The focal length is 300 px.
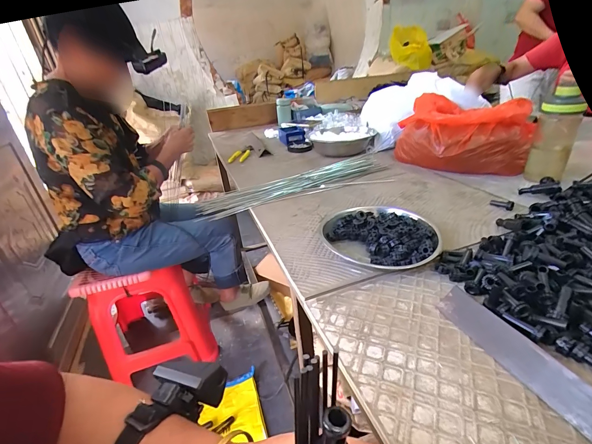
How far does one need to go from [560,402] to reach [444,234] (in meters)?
0.29

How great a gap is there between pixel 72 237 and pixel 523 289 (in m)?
1.13

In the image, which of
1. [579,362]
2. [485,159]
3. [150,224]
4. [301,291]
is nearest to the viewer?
[579,362]

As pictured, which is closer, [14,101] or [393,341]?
[393,341]

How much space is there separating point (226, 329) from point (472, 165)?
1205mm

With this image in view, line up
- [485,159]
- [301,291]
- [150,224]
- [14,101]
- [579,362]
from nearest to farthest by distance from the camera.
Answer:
[579,362] → [301,291] → [485,159] → [150,224] → [14,101]

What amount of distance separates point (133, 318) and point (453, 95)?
172.3 centimetres

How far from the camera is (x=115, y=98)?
112.0 centimetres

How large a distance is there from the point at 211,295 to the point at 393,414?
3.889 ft

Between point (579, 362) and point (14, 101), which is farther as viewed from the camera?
point (14, 101)

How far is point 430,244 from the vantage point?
0.46 metres

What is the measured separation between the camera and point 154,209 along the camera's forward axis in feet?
3.37

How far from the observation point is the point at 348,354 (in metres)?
0.32

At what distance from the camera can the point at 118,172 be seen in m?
0.83

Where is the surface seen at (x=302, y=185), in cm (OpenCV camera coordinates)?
(1.5, -8.9, 73.8)

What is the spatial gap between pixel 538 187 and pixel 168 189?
2.61 meters

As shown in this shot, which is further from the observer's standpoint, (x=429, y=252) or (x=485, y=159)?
(x=485, y=159)

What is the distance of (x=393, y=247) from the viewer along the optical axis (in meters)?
0.46

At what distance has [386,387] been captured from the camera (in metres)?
0.29

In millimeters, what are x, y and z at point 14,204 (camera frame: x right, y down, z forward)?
(-1382, -88, 1487)

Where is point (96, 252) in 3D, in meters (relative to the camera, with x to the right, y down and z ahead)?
(-0.619, 0.094, 0.942)

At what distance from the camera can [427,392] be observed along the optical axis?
0.926 ft

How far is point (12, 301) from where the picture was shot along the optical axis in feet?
4.91
